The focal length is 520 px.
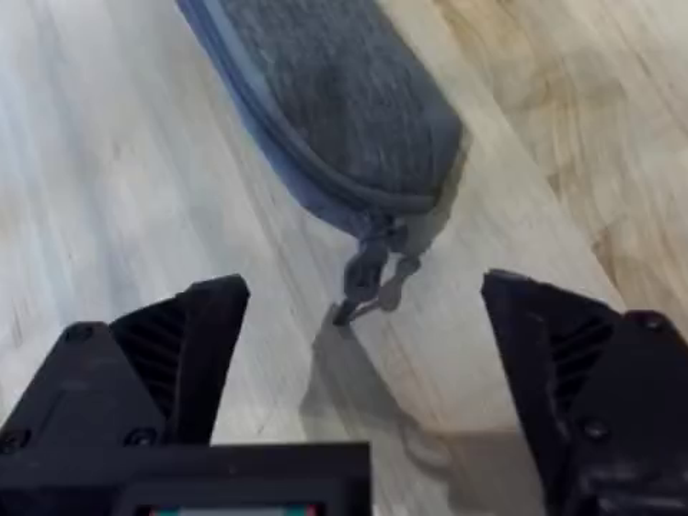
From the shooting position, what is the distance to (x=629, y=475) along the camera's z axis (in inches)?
3.88

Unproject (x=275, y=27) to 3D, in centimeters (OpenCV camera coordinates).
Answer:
(-2.5, -8.4, 19.1)

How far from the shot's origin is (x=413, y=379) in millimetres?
240

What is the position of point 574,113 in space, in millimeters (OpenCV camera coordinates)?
(100, -63, 223)

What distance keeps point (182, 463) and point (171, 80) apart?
11.27 inches

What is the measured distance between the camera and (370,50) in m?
0.21

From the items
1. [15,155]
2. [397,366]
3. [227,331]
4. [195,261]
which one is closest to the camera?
[227,331]

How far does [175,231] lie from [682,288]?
25.9cm

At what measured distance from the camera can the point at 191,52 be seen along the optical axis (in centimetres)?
32.8

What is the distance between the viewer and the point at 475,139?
241mm

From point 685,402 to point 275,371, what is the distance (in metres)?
0.20

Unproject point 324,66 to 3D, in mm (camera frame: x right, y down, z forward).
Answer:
(-7, -72, 195)

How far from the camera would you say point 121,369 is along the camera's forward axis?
133 millimetres

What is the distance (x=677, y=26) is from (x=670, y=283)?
0.11 m

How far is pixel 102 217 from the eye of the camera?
0.34 metres

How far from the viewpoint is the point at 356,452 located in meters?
0.10

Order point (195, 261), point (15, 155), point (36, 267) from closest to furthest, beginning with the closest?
point (195, 261) → point (36, 267) → point (15, 155)

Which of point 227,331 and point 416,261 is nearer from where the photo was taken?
point 227,331

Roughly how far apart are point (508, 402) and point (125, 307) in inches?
9.06

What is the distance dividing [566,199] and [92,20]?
34.4 centimetres

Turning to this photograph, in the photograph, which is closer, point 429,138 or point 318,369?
point 429,138

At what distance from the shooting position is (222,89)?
0.31 metres
